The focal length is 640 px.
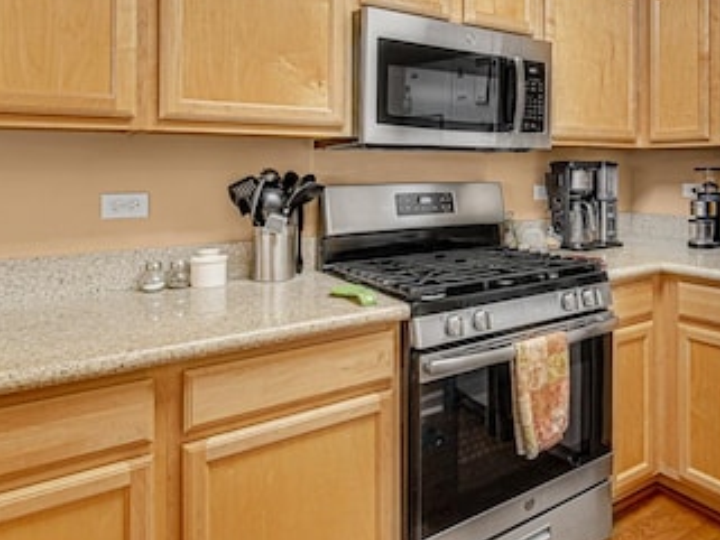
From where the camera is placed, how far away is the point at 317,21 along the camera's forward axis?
194cm

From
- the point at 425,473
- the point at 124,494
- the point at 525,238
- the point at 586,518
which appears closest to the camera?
the point at 124,494

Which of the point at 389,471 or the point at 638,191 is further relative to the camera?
the point at 638,191

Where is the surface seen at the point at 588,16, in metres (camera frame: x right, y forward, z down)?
(0.97, 2.49, -1.08)

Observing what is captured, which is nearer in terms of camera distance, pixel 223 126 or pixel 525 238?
pixel 223 126

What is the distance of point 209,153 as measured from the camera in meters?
2.15

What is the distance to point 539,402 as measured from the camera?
6.15 feet

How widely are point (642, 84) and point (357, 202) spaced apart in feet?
4.75

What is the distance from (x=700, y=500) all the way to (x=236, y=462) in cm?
175

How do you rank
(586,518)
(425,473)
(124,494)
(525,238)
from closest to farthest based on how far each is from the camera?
(124,494)
(425,473)
(586,518)
(525,238)

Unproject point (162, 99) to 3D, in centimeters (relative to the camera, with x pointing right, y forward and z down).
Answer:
(-50, 178, -46)

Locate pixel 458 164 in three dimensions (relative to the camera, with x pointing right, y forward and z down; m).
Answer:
(0.42, 2.60, -0.44)

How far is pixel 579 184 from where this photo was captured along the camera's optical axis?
8.64 ft

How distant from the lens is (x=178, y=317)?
170 cm

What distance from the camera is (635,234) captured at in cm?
304

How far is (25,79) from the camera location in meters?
1.64

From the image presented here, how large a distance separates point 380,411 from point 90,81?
110 cm

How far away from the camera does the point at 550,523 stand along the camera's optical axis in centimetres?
202

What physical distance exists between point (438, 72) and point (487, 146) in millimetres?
325

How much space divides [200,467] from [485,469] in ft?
2.61

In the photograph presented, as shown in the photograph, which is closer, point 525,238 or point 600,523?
point 600,523

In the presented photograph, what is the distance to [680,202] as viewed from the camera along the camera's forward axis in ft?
9.23

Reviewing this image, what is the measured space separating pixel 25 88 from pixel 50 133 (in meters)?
0.31
